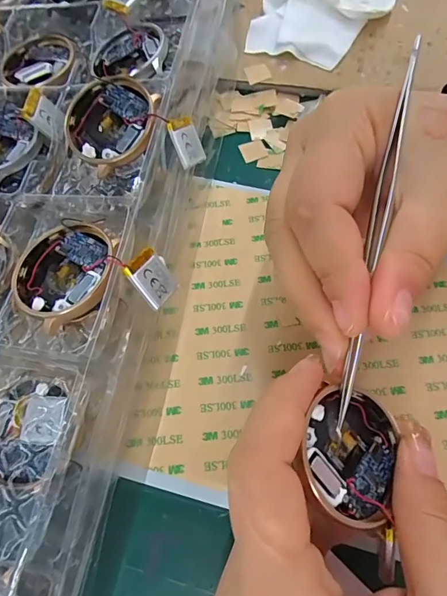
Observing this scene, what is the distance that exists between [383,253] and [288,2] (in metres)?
0.241

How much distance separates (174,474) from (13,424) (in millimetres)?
72

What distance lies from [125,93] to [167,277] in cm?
9.6

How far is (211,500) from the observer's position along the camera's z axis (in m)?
0.184

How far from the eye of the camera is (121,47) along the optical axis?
9.29 inches

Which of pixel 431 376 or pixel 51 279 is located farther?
pixel 431 376

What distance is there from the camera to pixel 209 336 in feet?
0.706

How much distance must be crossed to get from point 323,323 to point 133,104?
13.9 centimetres

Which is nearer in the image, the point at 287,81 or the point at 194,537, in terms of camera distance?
the point at 194,537

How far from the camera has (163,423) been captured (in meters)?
0.199

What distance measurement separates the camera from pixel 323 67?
27.5 cm

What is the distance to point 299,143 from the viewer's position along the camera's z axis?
0.510 feet

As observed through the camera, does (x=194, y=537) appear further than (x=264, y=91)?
No

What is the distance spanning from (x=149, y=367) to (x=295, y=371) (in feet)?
0.310

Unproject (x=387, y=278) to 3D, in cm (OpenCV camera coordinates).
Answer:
(5.1, -0.6, 12.9)

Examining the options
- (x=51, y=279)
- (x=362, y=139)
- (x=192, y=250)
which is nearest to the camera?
(x=362, y=139)

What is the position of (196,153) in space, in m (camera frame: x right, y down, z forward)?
(-0.013, -0.070, 0.203)

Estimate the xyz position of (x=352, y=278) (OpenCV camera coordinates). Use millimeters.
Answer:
(40, -6, 129)

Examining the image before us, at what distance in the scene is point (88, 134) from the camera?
0.676ft

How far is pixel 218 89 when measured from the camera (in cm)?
28.5

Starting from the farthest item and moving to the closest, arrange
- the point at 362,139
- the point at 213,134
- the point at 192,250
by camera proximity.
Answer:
the point at 213,134, the point at 192,250, the point at 362,139

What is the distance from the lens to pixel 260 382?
0.671 ft

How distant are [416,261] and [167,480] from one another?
0.457ft
